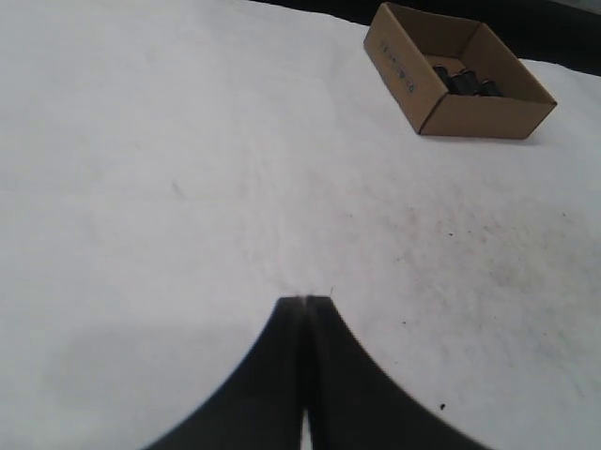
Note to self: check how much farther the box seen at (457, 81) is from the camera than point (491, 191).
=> Approximately 10.0 centimeters.
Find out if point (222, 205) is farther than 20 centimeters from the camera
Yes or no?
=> Yes.
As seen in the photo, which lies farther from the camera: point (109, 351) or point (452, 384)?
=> Point (452, 384).
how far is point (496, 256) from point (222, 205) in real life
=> Approximately 21.7 centimeters.
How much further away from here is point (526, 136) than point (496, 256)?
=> Approximately 13.5 centimeters.
